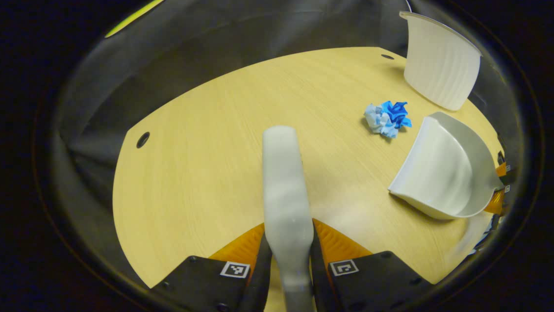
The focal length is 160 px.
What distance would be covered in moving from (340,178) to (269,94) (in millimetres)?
238

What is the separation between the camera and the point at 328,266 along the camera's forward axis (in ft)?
0.222

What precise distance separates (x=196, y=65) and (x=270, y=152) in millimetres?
546

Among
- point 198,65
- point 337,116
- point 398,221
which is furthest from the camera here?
point 198,65

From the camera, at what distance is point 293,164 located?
140mm

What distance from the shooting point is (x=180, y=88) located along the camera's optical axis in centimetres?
47.8

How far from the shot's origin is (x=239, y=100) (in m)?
0.317

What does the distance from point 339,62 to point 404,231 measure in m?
0.509

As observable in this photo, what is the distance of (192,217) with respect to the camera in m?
0.186

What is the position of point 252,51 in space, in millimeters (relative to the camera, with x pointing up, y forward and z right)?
(439, 465, -104)

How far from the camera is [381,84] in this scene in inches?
11.24

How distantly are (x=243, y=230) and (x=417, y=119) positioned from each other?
0.365m

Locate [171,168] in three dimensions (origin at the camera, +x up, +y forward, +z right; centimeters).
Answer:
(-2.6, 24.5, -19.5)

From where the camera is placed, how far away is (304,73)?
0.350m

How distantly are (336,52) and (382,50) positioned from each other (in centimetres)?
31.8

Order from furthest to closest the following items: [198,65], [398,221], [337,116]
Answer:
[198,65] → [337,116] → [398,221]

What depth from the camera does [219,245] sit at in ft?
0.523

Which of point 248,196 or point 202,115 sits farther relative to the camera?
point 202,115

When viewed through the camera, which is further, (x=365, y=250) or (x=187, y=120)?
(x=187, y=120)

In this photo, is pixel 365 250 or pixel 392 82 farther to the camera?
pixel 392 82

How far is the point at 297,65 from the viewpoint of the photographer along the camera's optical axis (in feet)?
1.278

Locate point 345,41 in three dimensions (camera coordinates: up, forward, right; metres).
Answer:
(0.613, 0.501, 0.306)

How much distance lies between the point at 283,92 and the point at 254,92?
67mm
